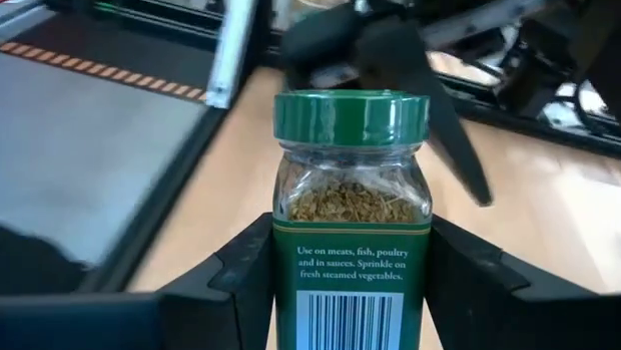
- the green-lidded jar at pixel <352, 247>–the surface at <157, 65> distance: 391 millimeters
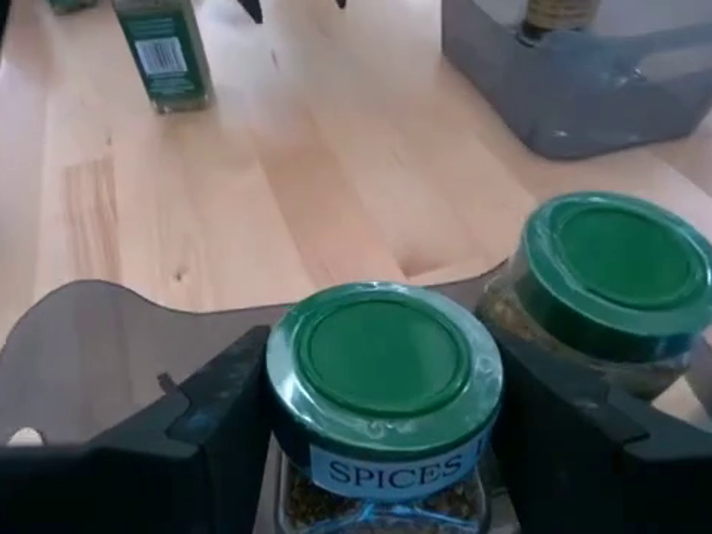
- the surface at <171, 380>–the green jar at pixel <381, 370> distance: 162 millimeters
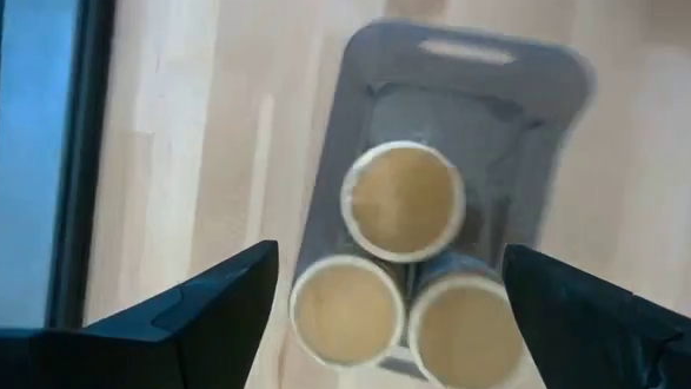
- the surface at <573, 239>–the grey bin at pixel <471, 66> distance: 144 millimeters
